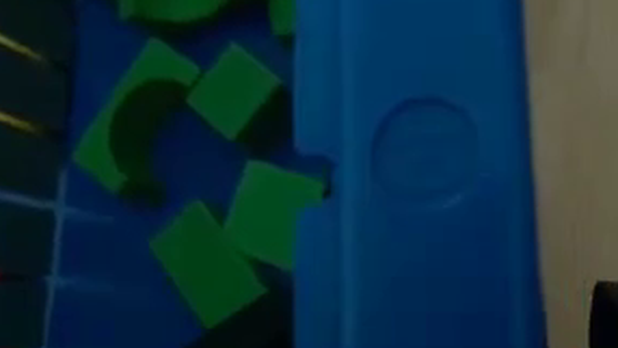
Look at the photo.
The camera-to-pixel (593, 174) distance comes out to 0.256 meters.
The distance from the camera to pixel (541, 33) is 0.273 meters.
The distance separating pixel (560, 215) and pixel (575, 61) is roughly 0.061 meters.
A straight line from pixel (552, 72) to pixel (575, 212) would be 0.057 meters long.
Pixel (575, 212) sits 0.256 meters from the camera.
